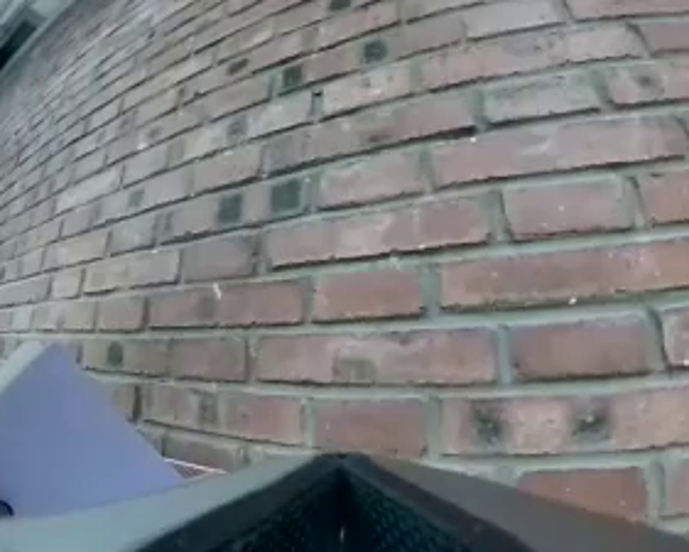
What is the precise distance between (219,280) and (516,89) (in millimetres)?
378

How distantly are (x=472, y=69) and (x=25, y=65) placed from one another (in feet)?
6.093

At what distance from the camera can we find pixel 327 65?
16.76 inches

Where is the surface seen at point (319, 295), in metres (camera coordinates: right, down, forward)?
(-0.024, 0.019, 0.357)

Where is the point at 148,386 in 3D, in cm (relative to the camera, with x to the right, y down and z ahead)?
(-24.6, 13.9, 42.4)

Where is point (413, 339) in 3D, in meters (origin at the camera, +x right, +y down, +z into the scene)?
(0.059, 0.055, 0.313)

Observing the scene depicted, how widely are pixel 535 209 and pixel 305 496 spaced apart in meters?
0.295

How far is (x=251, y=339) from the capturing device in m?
0.379

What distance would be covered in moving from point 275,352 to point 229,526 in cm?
30.2

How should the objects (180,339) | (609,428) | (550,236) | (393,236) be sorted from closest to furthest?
(609,428), (550,236), (393,236), (180,339)

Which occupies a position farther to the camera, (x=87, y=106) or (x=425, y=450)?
(x=87, y=106)

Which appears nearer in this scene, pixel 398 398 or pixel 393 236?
pixel 398 398

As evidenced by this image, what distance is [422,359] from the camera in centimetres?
30.6

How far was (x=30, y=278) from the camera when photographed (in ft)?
2.064

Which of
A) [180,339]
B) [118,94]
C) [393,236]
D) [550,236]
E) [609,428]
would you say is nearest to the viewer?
[609,428]

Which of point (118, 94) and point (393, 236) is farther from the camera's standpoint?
point (118, 94)

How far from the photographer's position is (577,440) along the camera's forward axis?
0.244 meters

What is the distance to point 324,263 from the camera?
36.5 cm

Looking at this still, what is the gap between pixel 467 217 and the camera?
1.044 ft

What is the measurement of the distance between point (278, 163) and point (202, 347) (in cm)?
23.0

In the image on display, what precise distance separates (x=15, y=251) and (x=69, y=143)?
285 mm

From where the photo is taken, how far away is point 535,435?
0.258 meters

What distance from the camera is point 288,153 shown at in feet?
1.361
